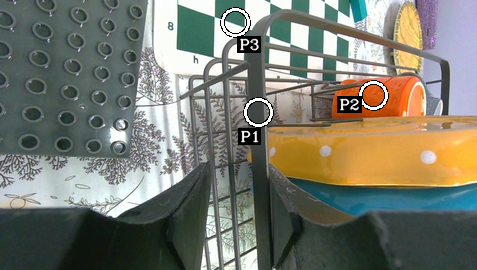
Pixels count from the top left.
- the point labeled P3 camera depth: 23.8 centimeters
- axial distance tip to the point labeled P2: 14.4 centimeters
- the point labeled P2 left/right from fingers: right by 16.4 centimeters
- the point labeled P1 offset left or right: right by 1.1 centimeters
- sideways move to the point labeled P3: left by 0.2 centimeters
